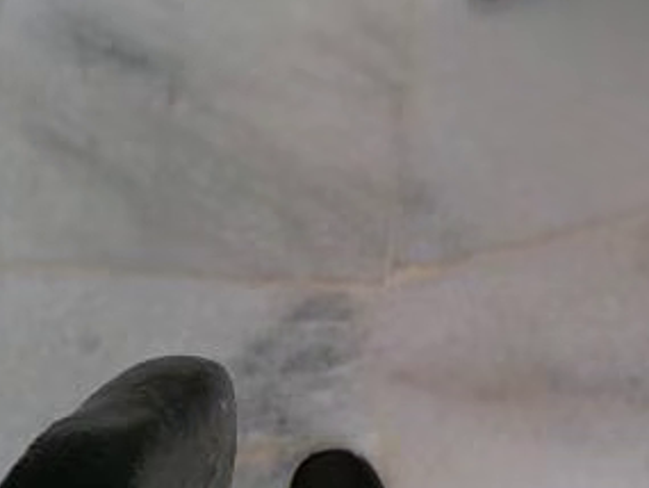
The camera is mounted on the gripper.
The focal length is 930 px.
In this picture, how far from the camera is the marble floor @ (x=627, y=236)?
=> 67.0 cm
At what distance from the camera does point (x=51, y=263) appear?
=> 71.3 cm
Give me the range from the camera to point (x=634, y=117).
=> 68.5 cm
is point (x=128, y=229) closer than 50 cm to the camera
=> no
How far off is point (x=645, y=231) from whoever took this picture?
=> 66.9 cm
